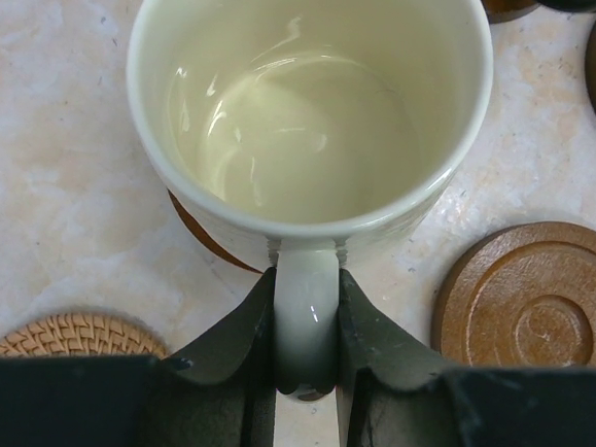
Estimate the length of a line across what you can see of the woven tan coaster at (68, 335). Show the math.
True size ≈ 6.2 cm
Opposite edges: (7, 334), (154, 335)
Size in the image = √((154 − 7)² + (335 − 334)²) = 147 px
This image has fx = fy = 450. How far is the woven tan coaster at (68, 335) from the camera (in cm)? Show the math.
Depth = focal length × true size / size in the image = 450 × 6.2 / 147 = 19.0 cm
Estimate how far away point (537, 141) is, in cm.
21.9
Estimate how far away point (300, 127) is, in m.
0.16
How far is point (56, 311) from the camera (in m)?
0.20
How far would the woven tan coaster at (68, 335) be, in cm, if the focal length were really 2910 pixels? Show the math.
Depth = focal length × true size / size in the image = 2910 × 6.2 / 147 = 122.7 cm
